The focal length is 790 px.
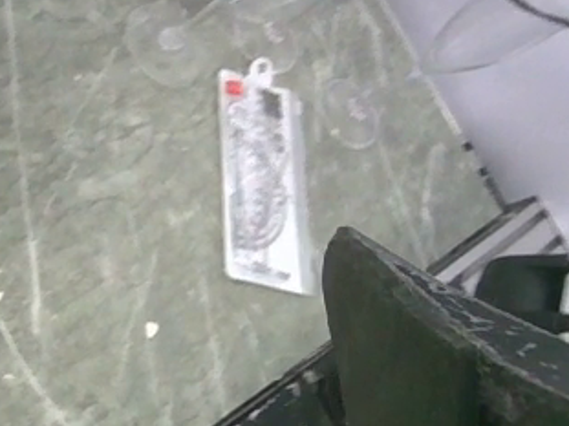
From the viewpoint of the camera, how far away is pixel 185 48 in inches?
24.21

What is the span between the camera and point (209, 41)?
0.635 meters

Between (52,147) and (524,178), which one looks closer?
(52,147)

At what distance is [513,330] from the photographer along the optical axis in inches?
4.06

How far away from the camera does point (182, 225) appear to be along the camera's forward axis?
21.87 inches

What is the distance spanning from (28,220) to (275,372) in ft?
0.669

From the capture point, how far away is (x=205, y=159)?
589 mm

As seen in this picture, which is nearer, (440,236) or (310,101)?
(310,101)

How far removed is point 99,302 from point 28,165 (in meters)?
0.099

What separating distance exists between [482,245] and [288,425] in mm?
302

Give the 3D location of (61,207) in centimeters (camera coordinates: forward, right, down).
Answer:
(49.5, -14.4, -0.3)

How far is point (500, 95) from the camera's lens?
84.5 cm

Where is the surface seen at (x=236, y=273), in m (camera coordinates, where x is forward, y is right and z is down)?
(0.571, -0.036, 0.042)

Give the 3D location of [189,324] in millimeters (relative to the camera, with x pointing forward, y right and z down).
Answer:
(534, -65, 74)

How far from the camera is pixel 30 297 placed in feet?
1.516

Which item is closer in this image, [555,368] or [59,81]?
[555,368]

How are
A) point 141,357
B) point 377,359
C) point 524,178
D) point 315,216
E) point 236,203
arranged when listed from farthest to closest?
point 524,178, point 315,216, point 236,203, point 141,357, point 377,359

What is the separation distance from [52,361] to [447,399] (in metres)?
0.400

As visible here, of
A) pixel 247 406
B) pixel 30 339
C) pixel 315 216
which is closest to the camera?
pixel 30 339

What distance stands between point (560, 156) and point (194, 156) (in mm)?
416

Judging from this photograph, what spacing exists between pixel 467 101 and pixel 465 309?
78.9cm

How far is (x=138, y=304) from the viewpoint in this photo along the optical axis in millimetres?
511

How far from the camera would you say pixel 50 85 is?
1.705 feet
